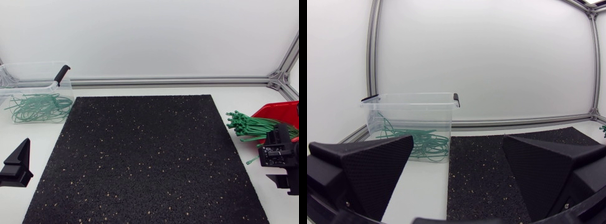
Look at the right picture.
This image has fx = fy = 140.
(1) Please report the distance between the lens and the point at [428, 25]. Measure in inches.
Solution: 21.1 inches
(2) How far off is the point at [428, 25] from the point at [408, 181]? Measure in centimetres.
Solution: 60.0 centimetres
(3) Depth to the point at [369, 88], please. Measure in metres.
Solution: 0.550 metres
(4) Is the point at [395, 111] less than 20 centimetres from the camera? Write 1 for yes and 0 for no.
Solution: 0
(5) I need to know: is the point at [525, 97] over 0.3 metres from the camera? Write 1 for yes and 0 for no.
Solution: 1
